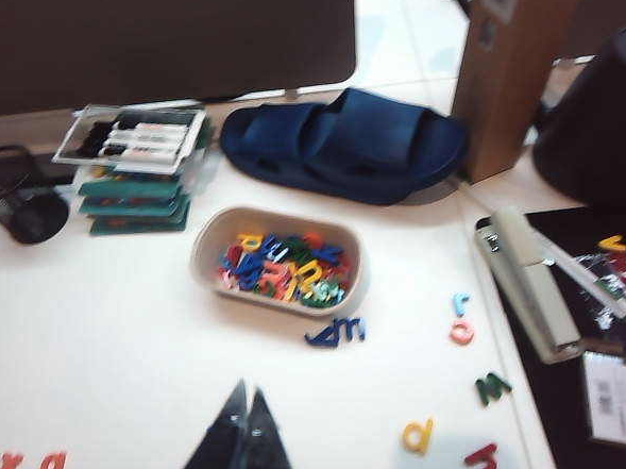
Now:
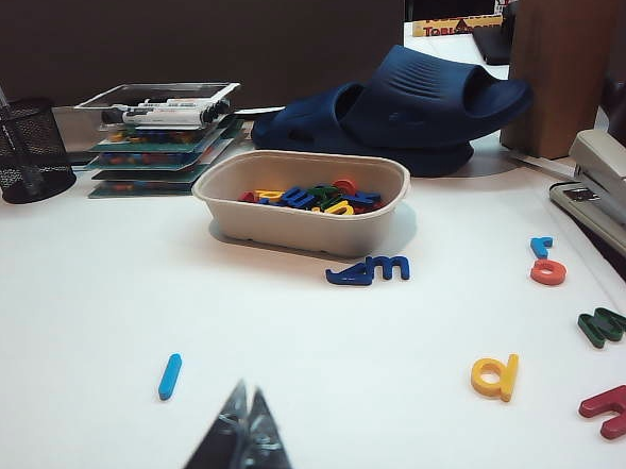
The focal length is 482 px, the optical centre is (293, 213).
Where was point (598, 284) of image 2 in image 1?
[495, 343]
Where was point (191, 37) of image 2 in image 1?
[145, 43]
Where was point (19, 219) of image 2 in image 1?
[36, 269]
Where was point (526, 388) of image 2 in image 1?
[435, 444]
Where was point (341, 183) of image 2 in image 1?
[310, 238]
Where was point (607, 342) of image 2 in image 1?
[490, 402]
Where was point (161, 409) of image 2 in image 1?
out of view
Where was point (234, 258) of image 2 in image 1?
[232, 319]
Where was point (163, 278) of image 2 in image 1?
[180, 343]
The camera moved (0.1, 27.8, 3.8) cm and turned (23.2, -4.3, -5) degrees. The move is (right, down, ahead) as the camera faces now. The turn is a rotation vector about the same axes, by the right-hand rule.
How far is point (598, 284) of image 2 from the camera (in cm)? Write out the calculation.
In image 1: (495, 343)
Lens distortion: small
With the camera's turn undone = (495, 343) rotated by (-23.2, 4.3, 5) degrees = (570, 632)
Disparity in y = 632 - 284 = 348 px
Pixels from centre = 632 - 213 = 419 px
Depth = (focal length * move down - pixels from centre * move ahead) / disparity = (482 * 27.8 - 419 * 3.8) / 348 = (13399.6 - 1592.2) / 348 = 11807.4 / 348 = 33.9 cm
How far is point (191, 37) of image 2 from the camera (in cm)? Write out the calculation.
In image 1: (145, 43)
Lens distortion: small
With the camera's turn undone = (145, 43) rotated by (-23.2, 4.3, 5) degrees = (197, 236)
Disparity in y = 236 - 37 = 199 px
Pixels from centre = 236 - 213 = 23 px
Depth = (focal length * move down - pixels from centre * move ahead) / disparity = (482 * 27.8 - 23 * 3.8) / 199 = (13399.6 - 87.4) / 199 = 13312.2 / 199 = 66.9 cm
